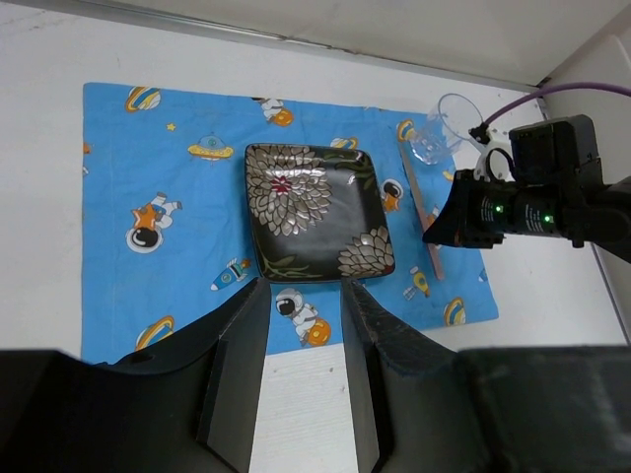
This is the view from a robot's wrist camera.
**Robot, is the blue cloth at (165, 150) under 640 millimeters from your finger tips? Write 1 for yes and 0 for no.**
1

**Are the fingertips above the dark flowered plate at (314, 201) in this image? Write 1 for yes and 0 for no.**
0

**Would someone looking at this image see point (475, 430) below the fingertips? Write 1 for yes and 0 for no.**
1

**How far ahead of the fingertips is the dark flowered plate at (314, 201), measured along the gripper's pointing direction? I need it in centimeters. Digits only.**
29.2

